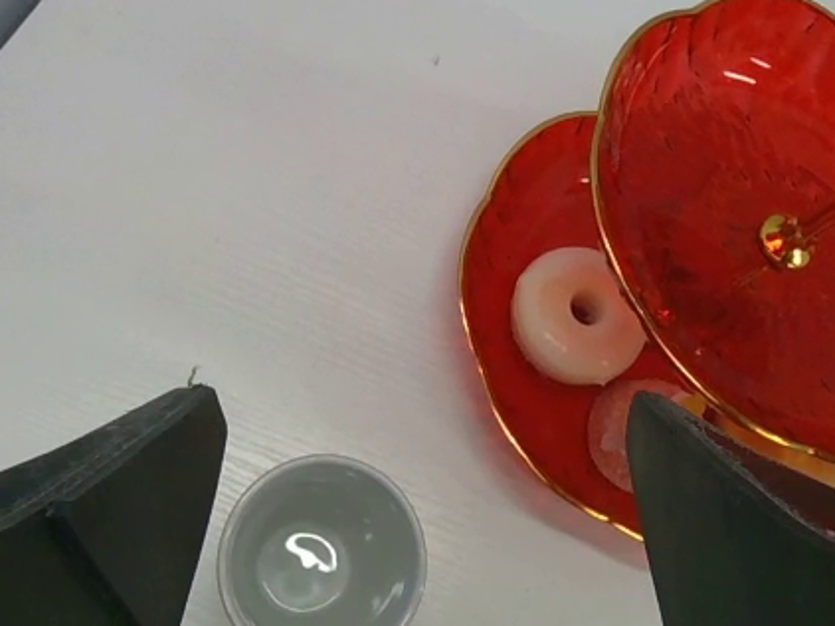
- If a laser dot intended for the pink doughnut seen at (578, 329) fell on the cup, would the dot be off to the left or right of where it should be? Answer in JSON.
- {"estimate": "left"}
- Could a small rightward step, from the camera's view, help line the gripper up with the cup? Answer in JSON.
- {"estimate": "no"}
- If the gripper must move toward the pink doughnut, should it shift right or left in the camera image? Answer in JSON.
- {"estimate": "right"}
